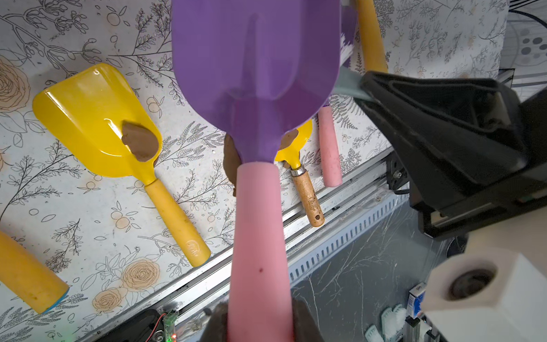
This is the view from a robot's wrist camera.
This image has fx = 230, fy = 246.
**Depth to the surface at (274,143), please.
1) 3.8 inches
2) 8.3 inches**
1)

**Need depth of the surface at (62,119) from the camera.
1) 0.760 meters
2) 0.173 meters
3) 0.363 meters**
2)

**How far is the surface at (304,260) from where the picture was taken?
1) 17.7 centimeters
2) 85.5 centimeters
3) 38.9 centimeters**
3)

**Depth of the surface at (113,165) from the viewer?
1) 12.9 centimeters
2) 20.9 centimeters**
2)

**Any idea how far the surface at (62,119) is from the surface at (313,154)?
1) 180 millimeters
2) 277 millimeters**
2)

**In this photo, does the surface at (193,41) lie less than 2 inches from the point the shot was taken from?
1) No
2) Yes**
1)

